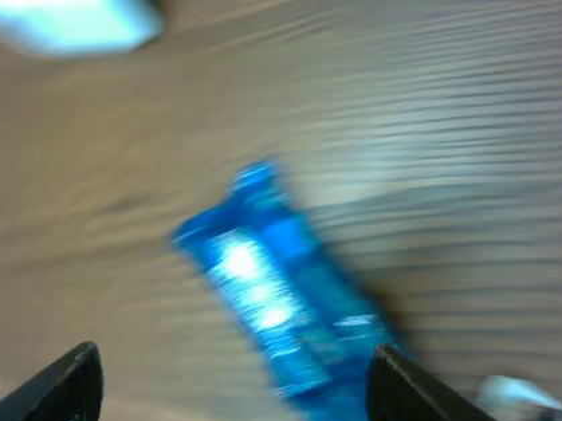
Q1. Work out how far left or right the blue packet is from the claw. Round it.
A1. right by 4 centimetres

Q2. the depth at the blue packet? Round it.
A2. approx. 20 centimetres

